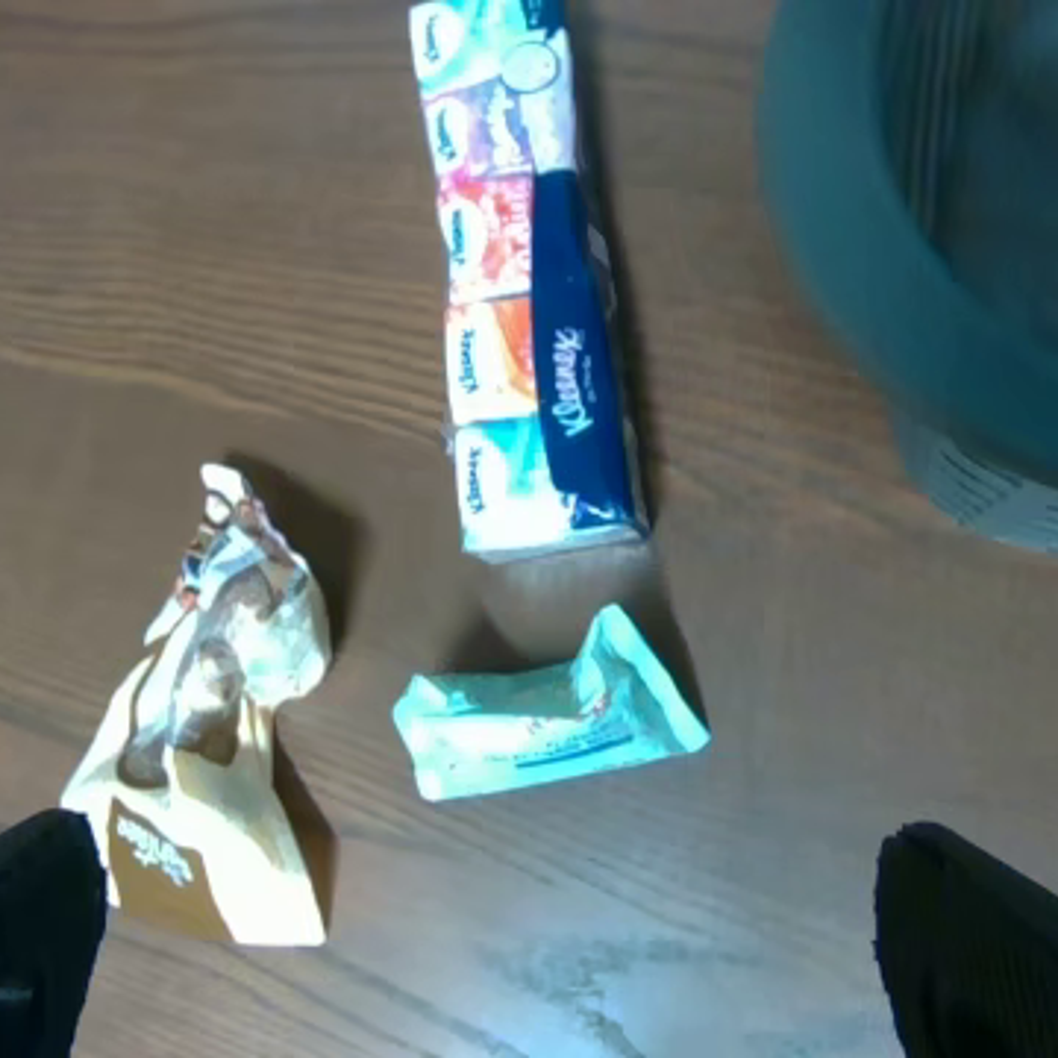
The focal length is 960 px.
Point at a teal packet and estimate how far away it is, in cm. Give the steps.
Pixel: (583, 718)
Edge pixels: (415, 761), (668, 673)
Span in pixels = √((668 - 415)² + (761 - 673)²) = 268 px
Physical span ≈ 11.3 cm
Distance = focal length · physical span / span in pixels = 960 · 11.3 / 268 = 40.5 cm
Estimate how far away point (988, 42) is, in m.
0.385
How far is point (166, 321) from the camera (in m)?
0.529
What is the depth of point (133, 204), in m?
0.550
